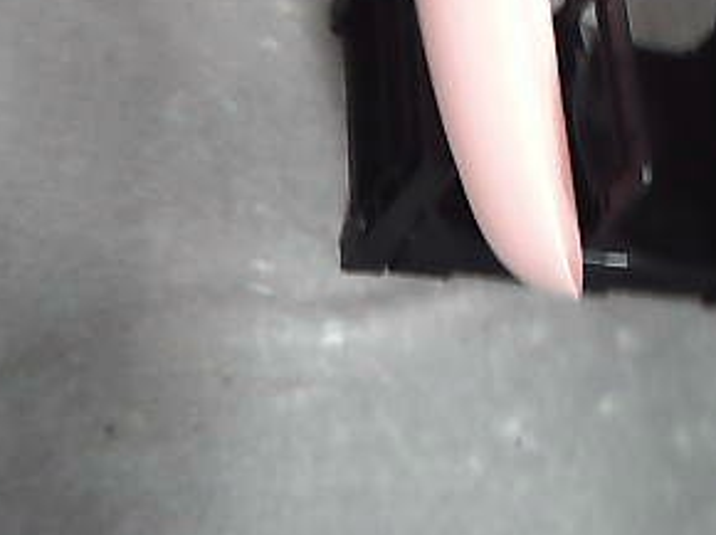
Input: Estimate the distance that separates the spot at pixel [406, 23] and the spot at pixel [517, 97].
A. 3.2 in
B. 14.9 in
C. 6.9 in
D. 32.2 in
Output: A
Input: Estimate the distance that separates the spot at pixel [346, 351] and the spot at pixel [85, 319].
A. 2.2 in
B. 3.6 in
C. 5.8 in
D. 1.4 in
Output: B
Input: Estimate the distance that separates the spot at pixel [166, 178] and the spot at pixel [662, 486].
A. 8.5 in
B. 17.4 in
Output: A
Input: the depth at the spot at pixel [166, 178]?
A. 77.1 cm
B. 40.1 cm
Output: B
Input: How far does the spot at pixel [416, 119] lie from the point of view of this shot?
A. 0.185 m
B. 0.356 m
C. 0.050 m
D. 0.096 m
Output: B
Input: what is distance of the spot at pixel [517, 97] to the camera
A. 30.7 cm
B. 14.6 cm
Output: A
